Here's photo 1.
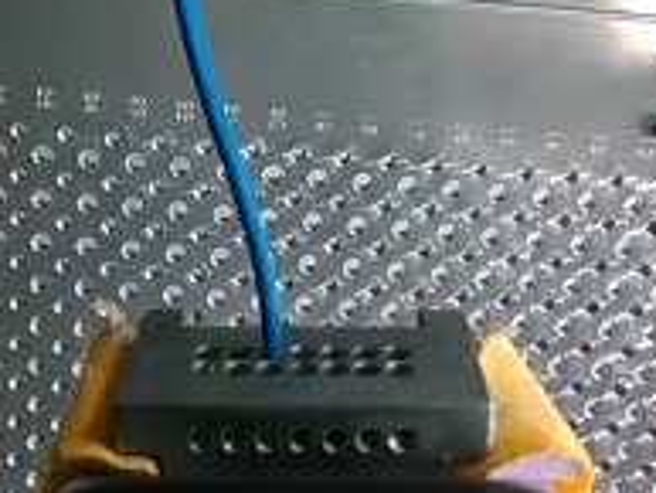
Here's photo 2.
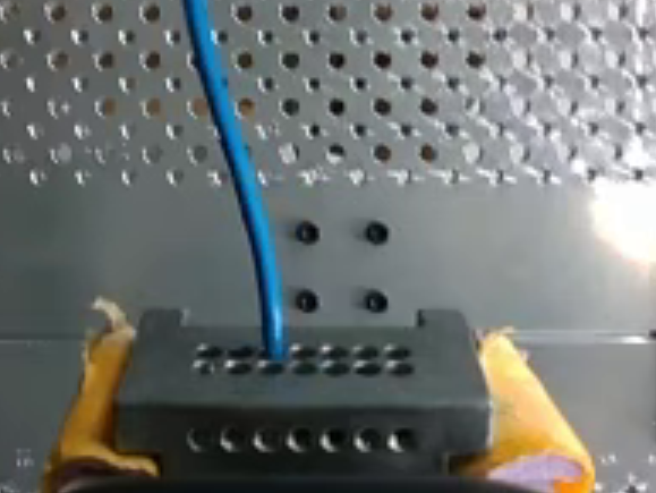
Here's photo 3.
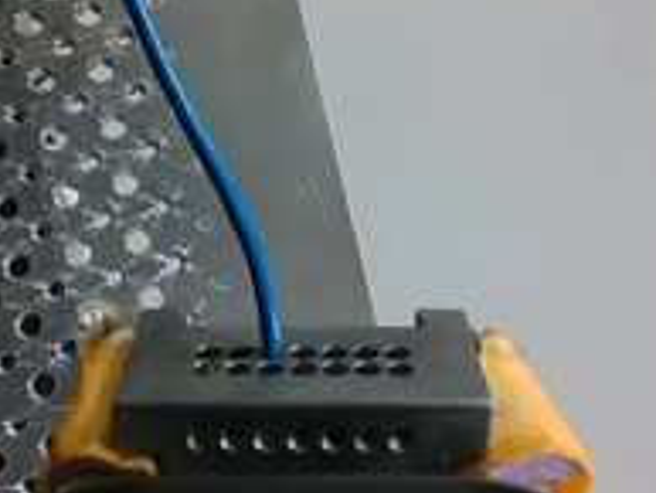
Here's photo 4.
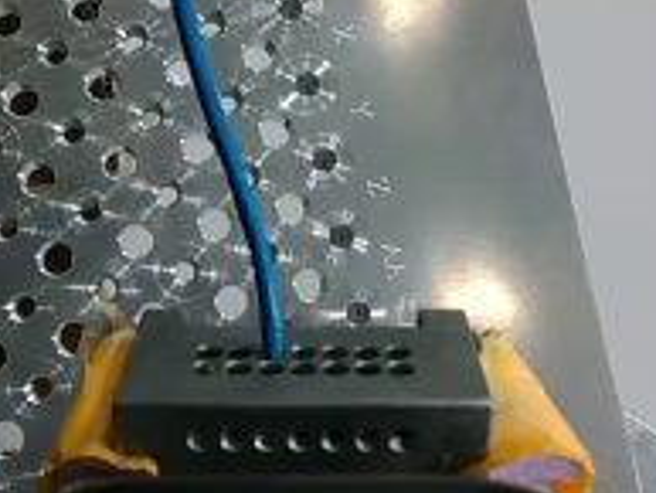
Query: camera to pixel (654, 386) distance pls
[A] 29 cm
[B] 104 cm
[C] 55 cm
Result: A
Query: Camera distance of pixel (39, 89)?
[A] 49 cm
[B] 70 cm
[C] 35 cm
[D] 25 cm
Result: D
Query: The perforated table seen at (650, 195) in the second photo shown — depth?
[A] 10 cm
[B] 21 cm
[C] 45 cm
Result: C
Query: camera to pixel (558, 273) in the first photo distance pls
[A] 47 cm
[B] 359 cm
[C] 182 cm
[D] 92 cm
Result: A
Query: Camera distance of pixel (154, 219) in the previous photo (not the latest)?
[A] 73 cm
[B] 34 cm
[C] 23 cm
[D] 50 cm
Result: B
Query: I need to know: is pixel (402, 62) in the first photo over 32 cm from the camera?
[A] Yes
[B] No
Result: A
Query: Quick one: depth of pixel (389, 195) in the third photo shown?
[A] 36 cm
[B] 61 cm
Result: A
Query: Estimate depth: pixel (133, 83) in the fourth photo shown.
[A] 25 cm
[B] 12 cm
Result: A
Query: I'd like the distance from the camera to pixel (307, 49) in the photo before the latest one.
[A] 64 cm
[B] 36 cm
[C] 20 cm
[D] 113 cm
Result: B
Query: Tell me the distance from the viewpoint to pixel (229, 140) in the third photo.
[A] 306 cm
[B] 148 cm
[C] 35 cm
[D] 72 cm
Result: C
